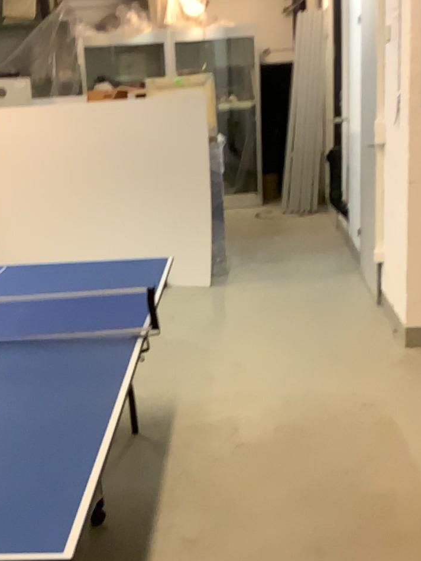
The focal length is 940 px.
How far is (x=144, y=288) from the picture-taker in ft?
10.1

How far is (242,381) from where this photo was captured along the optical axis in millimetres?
4679

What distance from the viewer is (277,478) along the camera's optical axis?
3.58 m

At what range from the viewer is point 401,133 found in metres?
5.01

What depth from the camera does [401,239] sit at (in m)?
5.04

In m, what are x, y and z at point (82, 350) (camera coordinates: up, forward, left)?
(-0.20, 2.72, 0.37)

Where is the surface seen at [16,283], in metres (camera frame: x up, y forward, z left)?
(-0.01, 3.15, 0.66)

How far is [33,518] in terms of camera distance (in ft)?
5.49

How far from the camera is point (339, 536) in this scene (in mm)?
3114

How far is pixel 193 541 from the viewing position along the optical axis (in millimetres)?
3116

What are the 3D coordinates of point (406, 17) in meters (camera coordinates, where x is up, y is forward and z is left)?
(1.33, 4.95, -0.99)

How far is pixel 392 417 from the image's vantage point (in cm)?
414
